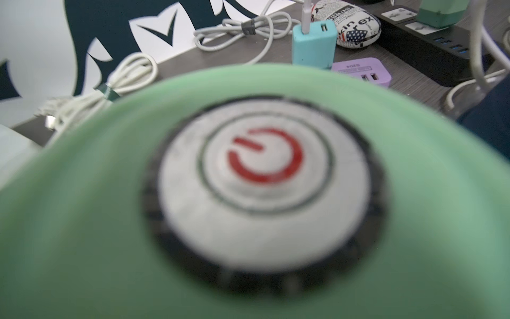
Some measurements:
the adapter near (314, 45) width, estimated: 4.3 cm
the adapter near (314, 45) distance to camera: 17.1 cm
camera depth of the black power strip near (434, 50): 20.1 cm
